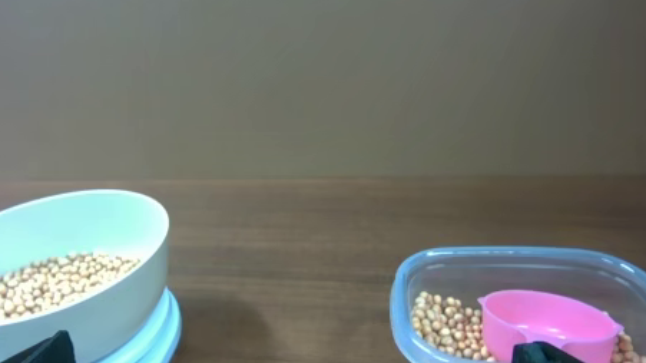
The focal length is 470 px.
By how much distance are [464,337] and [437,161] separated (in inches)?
13.65

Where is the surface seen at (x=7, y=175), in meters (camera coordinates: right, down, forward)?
(-0.488, -0.009, 0.690)

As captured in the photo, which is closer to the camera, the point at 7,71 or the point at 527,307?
the point at 527,307

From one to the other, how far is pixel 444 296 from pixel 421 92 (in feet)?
1.046

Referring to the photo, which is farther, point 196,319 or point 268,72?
point 268,72

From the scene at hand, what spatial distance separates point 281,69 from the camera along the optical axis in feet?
1.923

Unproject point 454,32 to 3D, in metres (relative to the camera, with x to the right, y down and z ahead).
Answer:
(0.152, -0.173, 0.551)

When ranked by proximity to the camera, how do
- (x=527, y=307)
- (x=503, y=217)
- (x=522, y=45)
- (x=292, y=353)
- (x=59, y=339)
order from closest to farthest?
(x=59, y=339) < (x=527, y=307) < (x=292, y=353) < (x=503, y=217) < (x=522, y=45)

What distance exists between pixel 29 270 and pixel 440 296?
31.9 cm

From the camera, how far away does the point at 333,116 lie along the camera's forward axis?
607 mm

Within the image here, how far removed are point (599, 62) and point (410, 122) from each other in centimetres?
22.1

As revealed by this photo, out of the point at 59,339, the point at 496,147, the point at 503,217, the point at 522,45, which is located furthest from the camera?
the point at 496,147

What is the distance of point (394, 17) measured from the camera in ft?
1.803

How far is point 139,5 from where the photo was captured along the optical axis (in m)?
0.567

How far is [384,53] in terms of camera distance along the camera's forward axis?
0.568 meters

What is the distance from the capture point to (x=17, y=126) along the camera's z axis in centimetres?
65.4

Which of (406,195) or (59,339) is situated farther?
(406,195)

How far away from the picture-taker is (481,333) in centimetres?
30.1

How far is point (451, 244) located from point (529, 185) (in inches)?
6.99

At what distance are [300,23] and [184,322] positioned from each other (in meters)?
0.367

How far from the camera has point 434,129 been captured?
60.2 centimetres

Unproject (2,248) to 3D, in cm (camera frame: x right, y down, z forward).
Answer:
(-25.3, 5.3, 34.9)

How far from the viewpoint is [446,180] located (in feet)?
1.999
